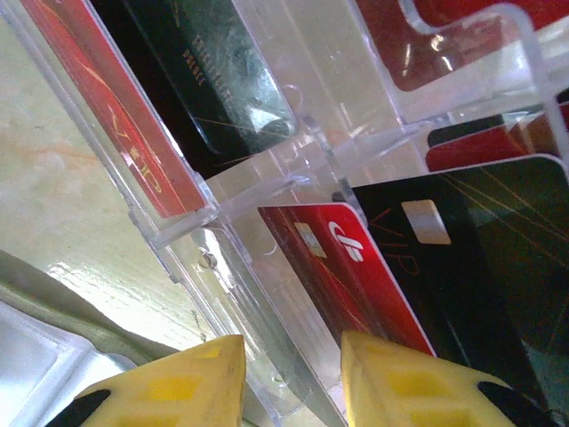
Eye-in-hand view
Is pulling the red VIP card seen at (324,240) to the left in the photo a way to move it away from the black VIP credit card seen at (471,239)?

yes

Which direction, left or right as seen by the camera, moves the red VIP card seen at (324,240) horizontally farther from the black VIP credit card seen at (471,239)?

left

